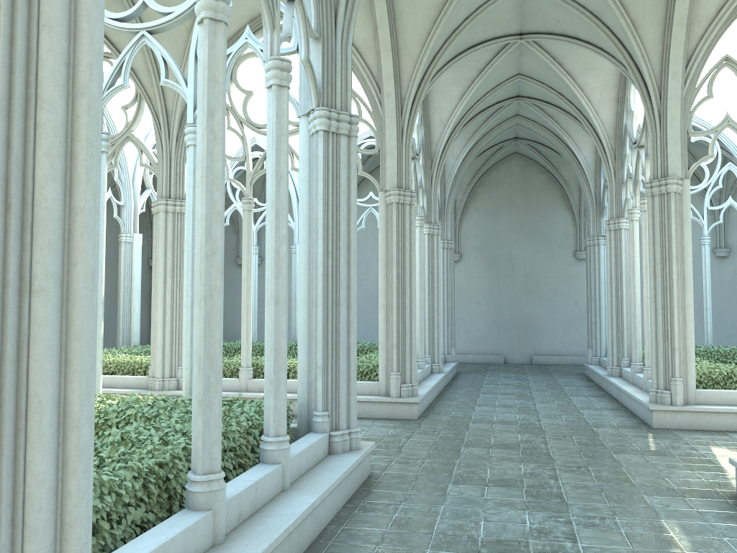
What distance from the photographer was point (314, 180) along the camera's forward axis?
6.98m

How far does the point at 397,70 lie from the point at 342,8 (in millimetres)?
4362

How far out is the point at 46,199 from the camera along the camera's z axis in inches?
97.9

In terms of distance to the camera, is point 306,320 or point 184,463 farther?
point 306,320

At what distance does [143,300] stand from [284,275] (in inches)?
879

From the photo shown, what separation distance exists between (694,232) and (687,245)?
13324 mm

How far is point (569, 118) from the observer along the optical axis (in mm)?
16375

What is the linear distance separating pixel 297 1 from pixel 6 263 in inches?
190

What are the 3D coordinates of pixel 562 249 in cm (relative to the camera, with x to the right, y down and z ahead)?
(706, -98, 2324)

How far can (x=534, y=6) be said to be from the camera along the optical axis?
12256 mm

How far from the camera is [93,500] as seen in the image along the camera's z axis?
3.55 meters

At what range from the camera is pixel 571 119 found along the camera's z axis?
16320mm

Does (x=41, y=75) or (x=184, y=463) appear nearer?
(x=41, y=75)

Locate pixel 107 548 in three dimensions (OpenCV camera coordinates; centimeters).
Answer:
(-153, 159, 374)

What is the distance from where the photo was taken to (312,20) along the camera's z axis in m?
6.93

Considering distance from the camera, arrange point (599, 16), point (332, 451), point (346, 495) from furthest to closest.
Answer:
point (599, 16), point (332, 451), point (346, 495)

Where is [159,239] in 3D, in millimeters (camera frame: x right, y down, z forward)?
(-4063, -720, 12402)

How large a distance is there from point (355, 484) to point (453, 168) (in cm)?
1391

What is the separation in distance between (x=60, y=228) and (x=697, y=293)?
2340 cm

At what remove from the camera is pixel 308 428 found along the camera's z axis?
697cm

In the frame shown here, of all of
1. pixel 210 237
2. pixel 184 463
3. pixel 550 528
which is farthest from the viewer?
pixel 550 528

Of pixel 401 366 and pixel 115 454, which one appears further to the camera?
pixel 401 366

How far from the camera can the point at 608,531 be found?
5397 mm
